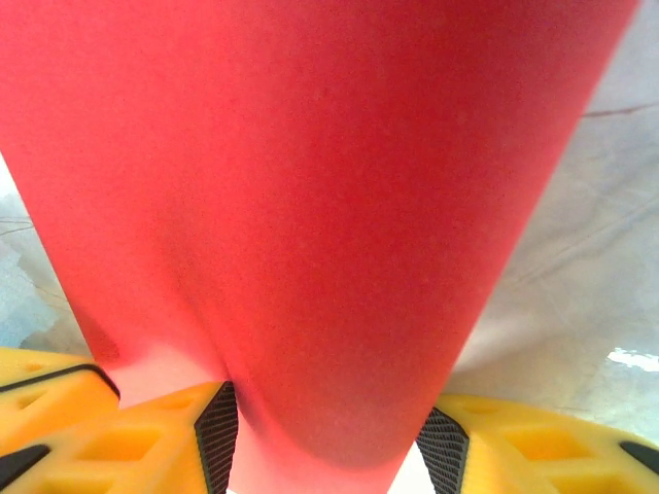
Q1. Which of the two, the surface at column 68, row 181 or the surface at column 324, row 79, is further from the camera?
A1. The surface at column 68, row 181.

Q2. Estimate the camera's range to the surface at column 415, row 87.
A2. 4.3cm.

Q3. Depth estimate for the surface at column 172, row 51, please.
A3. 5.1cm.

Q4. What's the as-the-crow-flies distance from the surface at column 40, row 117 to the surface at column 68, row 181?
A4. 1.1cm.

Q5. How far does the camera sit from the surface at column 297, row 279?
A5. 6.5cm.

Q6. what depth is the surface at column 199, row 151 at
A6. 5.8cm.

Q7. The surface at column 40, row 117 — depth?
A7. 6.4cm.

